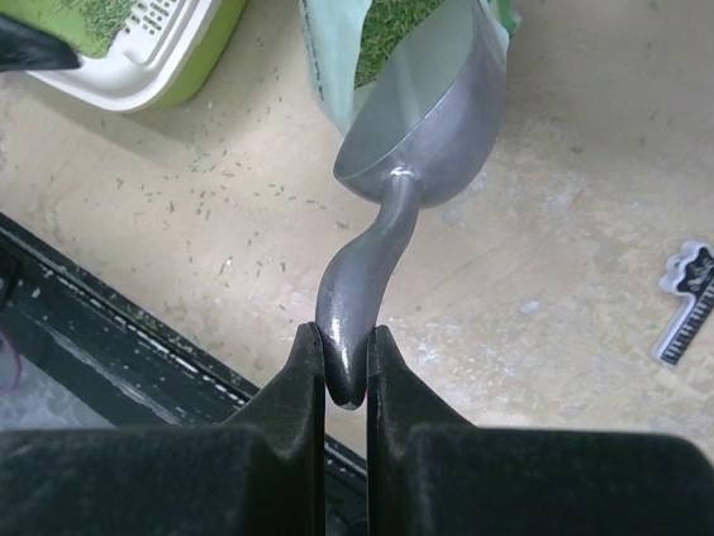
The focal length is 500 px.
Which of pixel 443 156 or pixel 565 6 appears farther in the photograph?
pixel 565 6

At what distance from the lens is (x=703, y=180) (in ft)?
1.315

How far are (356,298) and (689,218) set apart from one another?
1.250 feet

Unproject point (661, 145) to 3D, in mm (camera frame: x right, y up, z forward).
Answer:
(250, 101, 409)

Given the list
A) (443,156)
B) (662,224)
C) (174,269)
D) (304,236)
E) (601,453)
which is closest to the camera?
(601,453)

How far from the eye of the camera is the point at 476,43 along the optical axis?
7.47 inches

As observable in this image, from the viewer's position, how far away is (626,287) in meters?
0.417

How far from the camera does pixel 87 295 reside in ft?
1.856

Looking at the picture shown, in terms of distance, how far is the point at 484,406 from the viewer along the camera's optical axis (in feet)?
1.478

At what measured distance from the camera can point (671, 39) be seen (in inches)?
15.96

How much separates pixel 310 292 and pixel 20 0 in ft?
1.613

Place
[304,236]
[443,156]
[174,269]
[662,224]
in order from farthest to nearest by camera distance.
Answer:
[174,269], [304,236], [662,224], [443,156]

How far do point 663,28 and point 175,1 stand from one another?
40.5 cm

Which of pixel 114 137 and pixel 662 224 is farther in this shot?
pixel 114 137

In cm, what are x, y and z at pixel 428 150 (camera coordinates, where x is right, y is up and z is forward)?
(2.6, 4.3, 18.4)

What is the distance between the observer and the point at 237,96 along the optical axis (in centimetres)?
51.1

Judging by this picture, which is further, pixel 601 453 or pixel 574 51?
pixel 574 51

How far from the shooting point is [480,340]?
1.478 feet

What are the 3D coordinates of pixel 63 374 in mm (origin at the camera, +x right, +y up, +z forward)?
(-343, -124, 570)

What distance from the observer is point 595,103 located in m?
0.422

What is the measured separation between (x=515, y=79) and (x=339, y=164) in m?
0.294

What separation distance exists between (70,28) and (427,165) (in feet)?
1.856

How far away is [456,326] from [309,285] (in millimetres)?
148
